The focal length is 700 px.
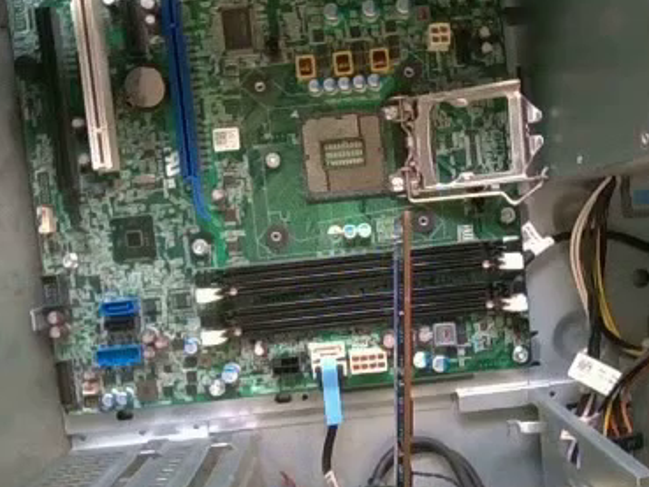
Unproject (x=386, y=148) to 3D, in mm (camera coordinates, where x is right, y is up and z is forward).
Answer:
(31, 47, 354)

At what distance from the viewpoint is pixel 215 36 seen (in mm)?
357

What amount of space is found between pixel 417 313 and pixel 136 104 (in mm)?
173

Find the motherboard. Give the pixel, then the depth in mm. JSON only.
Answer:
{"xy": [248, 150], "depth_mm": 356}

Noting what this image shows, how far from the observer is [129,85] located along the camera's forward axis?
0.35 meters

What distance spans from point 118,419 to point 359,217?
166 mm

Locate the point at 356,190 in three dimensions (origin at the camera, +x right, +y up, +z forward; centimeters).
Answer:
(1.6, 2.6, 35.1)

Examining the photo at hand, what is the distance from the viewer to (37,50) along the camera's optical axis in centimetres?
35.6

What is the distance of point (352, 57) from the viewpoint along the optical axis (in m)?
0.35

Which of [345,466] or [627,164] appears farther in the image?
[345,466]

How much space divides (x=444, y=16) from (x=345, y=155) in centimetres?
8.5

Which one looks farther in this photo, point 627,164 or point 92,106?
point 92,106

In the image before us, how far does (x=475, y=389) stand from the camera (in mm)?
361

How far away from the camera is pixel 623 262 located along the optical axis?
362mm

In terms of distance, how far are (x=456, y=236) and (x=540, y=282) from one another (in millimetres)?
54

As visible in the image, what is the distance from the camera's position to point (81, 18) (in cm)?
34.4

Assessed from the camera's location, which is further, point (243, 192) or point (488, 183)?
point (243, 192)

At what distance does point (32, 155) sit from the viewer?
358mm
